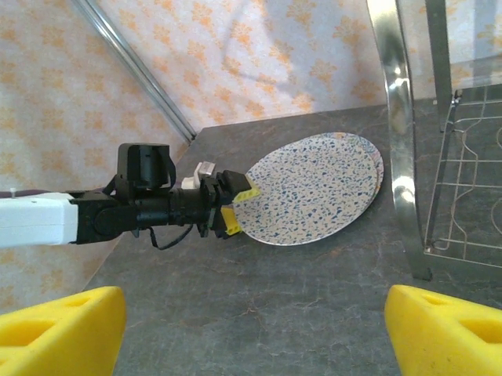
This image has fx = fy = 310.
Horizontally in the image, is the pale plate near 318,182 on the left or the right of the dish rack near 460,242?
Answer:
left
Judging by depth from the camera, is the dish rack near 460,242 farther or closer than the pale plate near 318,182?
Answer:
closer
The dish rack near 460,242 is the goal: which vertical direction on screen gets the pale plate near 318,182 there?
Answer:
down
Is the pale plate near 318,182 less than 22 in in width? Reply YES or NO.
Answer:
YES.
